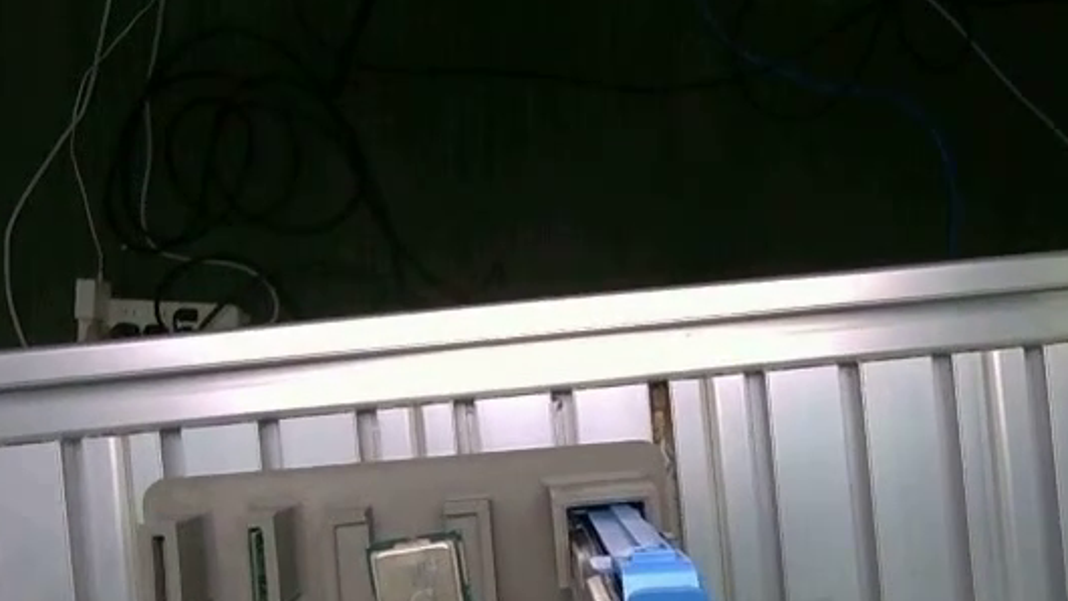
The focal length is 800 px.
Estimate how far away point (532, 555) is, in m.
0.314
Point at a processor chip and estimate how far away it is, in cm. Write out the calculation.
Position in the image: (420, 577)
Endpoints: (375, 591), (465, 579)
Size in pixels = √((465 − 375)² + (591 − 579)²) = 91 px
Physical size ≈ 3.4 cm
Depth = focal length × physical size ÷ size in pixels = 800 × 3.4 ÷ 91 = 29.9 cm
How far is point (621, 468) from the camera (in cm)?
31.7
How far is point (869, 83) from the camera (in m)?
1.164
